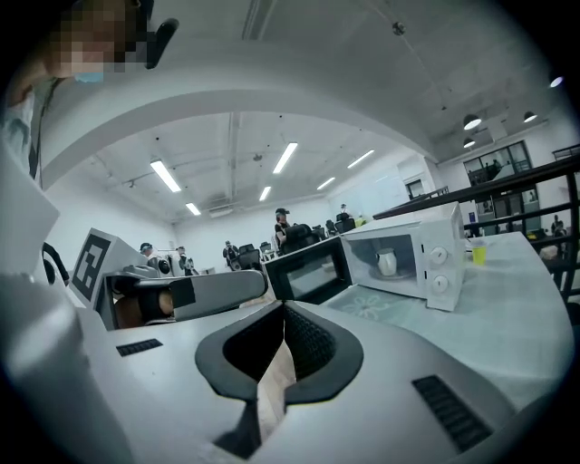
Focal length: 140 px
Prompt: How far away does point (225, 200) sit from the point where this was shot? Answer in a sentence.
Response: The camera sees point (225, 200) at a depth of 5043 mm.

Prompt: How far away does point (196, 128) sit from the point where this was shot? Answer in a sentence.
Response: The camera sees point (196, 128) at a depth of 1841 mm.

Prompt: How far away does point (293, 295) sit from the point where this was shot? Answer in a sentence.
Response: The camera sees point (293, 295) at a depth of 494 mm.

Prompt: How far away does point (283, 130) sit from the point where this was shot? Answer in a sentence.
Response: The camera sees point (283, 130) at a depth of 2829 mm.

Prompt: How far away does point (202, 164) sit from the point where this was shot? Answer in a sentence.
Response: The camera sees point (202, 164) at a depth of 2862 mm.

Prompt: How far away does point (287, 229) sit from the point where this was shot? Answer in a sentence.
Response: The camera sees point (287, 229) at a depth of 1507 mm.

